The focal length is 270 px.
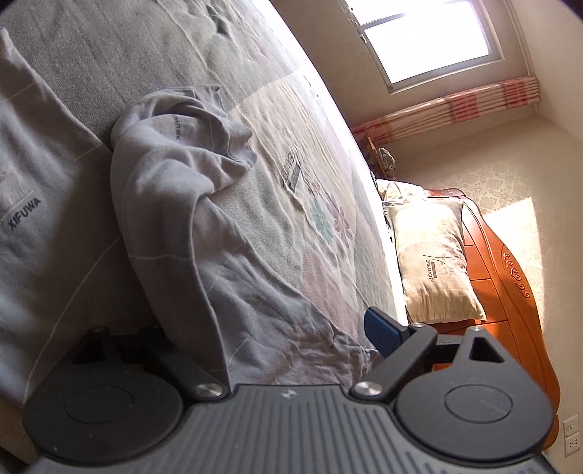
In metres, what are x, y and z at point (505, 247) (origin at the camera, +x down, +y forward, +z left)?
(0.005, 1.203, -1.261)

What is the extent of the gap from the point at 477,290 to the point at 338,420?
54.70 inches

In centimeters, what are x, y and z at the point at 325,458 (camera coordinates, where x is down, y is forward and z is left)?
(4.0, 3.9, -0.7)

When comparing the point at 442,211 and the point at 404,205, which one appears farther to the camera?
the point at 404,205

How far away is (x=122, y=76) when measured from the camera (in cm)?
13.2

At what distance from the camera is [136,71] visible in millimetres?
144

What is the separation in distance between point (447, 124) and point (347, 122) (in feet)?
3.337

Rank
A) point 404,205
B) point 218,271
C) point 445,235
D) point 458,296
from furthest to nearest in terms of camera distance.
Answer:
1. point 404,205
2. point 445,235
3. point 458,296
4. point 218,271

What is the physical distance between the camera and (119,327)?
0.102 meters

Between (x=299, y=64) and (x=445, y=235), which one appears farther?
(x=445, y=235)

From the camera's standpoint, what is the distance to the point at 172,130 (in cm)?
13.6

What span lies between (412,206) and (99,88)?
55.40 inches

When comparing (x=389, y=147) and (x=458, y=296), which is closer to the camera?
(x=458, y=296)

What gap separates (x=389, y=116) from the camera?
2.174 meters

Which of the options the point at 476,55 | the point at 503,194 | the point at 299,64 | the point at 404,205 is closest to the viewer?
the point at 299,64

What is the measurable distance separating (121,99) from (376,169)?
2026 millimetres

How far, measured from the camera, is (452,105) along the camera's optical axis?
1922mm

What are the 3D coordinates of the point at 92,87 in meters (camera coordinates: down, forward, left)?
(-0.095, 0.109, 0.117)

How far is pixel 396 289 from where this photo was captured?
88.8cm

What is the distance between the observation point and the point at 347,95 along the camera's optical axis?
85.73 inches

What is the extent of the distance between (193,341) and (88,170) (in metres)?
0.097

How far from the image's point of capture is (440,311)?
0.945 m

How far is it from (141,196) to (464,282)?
1178 mm
